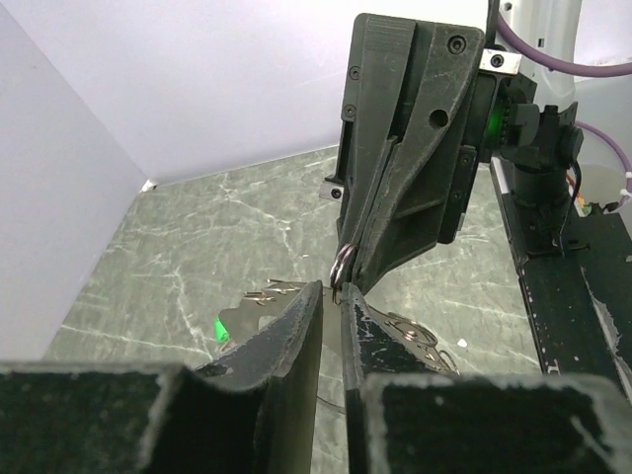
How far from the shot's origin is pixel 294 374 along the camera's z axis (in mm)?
77

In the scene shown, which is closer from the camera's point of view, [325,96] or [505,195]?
[505,195]

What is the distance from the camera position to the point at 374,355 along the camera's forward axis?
8.3cm

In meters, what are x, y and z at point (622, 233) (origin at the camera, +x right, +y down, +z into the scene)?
(0.352, -0.004, 0.460)

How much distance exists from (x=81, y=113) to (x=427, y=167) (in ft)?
2.763

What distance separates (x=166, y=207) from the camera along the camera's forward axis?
0.861 meters

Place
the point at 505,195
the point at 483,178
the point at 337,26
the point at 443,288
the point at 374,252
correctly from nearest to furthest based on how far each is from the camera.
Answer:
the point at 374,252 → the point at 443,288 → the point at 505,195 → the point at 483,178 → the point at 337,26

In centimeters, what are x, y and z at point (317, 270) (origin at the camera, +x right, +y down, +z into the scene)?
(0.3, 4.6, 60.2)

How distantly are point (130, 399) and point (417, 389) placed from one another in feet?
0.073

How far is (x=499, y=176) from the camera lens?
59.1 centimetres

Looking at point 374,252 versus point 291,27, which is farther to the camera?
point 291,27

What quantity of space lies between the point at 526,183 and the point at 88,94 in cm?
79.5

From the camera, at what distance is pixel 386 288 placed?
536mm

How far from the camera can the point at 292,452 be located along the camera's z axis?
7.5 centimetres

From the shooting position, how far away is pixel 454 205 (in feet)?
0.684

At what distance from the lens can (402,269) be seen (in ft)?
1.796

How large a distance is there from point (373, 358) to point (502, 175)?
0.582 meters
